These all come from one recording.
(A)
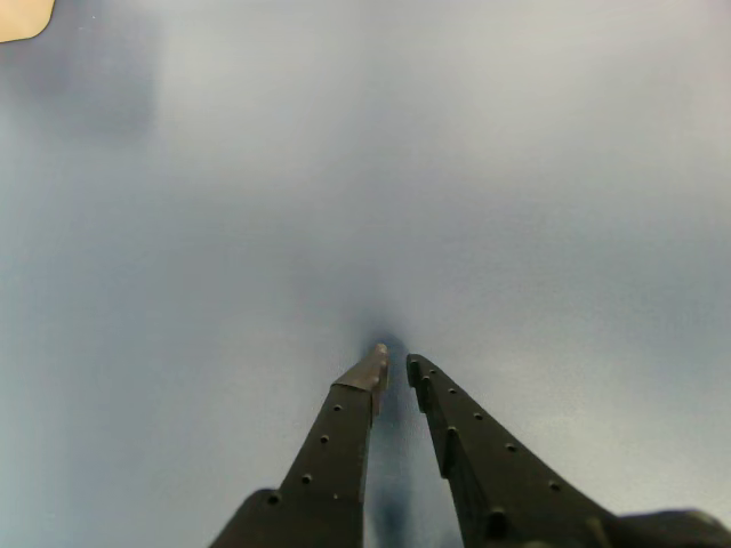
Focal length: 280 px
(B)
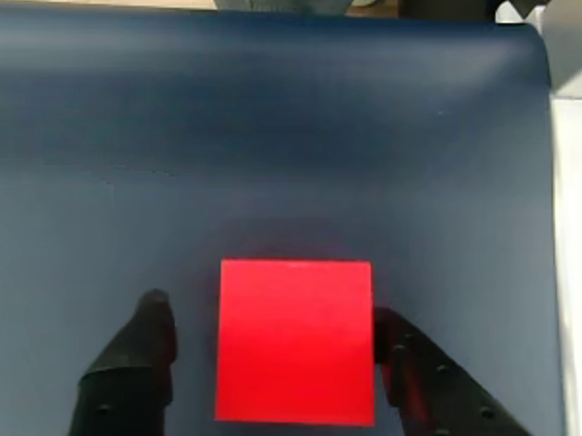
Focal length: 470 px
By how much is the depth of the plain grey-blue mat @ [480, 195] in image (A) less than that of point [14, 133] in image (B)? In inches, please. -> 0.9 inches
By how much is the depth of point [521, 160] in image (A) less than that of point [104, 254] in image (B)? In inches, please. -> 0.8 inches
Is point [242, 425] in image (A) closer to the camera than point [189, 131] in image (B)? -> yes
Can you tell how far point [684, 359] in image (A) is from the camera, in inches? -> 4.4 inches
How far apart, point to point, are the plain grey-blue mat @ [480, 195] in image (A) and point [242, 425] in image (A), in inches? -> 5.9 inches
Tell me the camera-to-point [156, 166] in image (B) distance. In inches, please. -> 6.0 inches
